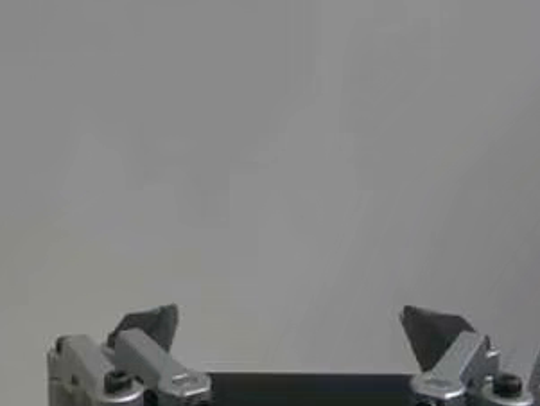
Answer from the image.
Prompt: Give me the depth of the point at x=435, y=304.
[A] 79cm [B] 56cm
Response: B

Prompt: Along the viewing direction, how far away is the point at x=151, y=85?
[A] 59cm [B] 283cm [C] 129cm [D] 621cm
Response: A

Prompt: How far from the camera would you say the point at x=74, y=72 is?
[A] 14cm [B] 29cm [C] 60cm
Response: C

Prompt: Let me know the depth of the point at x=305, y=22.
[A] 56cm [B] 216cm [C] 110cm [D] 427cm
Response: A

